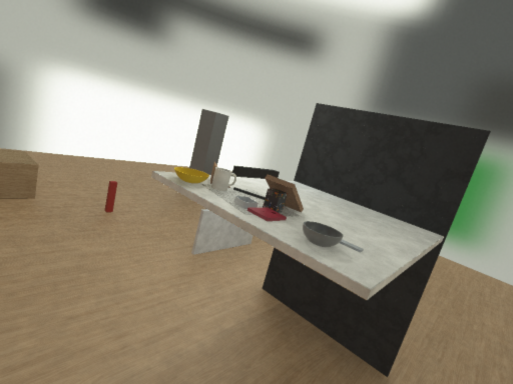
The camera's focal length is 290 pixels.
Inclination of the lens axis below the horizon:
11°
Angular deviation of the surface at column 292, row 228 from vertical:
90°
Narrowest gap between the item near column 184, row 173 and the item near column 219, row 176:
17 millimeters
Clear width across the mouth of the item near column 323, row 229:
110 millimeters
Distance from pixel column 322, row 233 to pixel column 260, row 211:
217 millimeters
